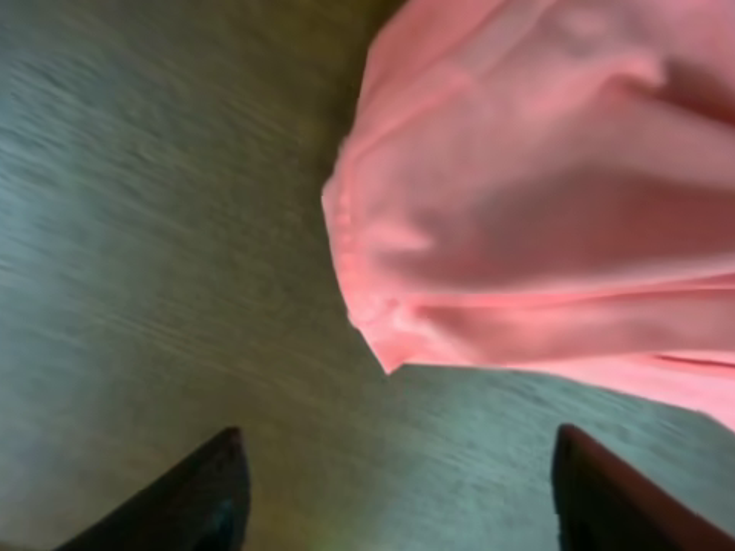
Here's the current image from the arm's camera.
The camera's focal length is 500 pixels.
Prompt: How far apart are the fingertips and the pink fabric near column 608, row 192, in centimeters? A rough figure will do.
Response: 8 cm

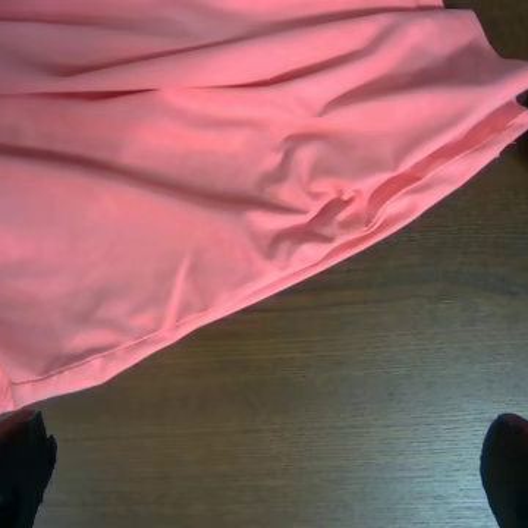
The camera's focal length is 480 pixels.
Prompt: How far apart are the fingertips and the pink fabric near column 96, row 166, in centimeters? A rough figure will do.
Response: 22 cm

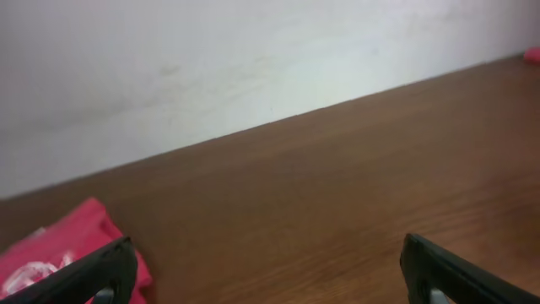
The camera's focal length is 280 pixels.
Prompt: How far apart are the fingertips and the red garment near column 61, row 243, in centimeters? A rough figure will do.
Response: 37 cm

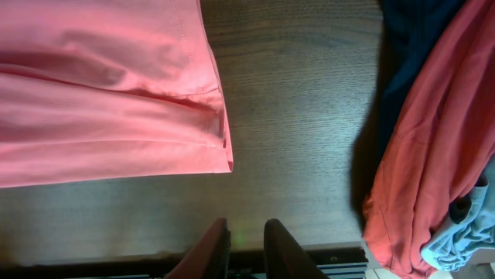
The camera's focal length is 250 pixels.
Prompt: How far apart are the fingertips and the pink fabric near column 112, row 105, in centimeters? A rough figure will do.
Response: 22 cm

